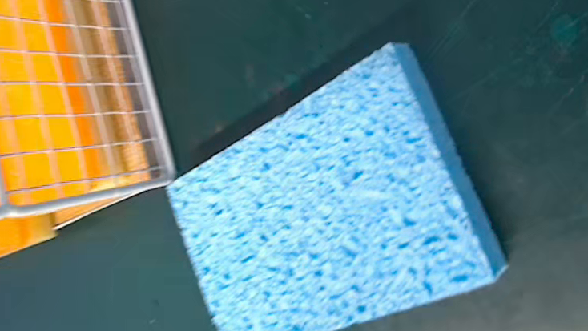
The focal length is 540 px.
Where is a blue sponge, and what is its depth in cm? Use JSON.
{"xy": [332, 219], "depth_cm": 19.6}
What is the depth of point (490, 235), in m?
0.172
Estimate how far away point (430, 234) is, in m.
0.174
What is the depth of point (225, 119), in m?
0.239
